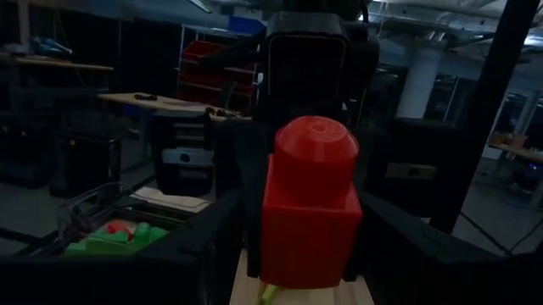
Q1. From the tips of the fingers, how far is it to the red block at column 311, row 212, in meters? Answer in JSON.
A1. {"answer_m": 0.028}

